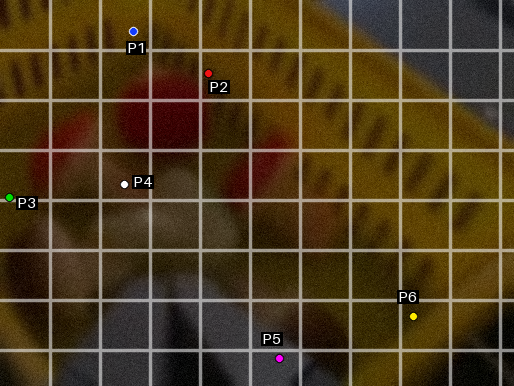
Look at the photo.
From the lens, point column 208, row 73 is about 22.4 cm away.
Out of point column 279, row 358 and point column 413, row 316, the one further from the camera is point column 413, row 316.
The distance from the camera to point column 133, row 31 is 23.6 cm.
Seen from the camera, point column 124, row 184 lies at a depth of 19.4 cm.
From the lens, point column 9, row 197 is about 20.2 cm away.
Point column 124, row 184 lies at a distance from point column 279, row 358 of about 12.4 cm.
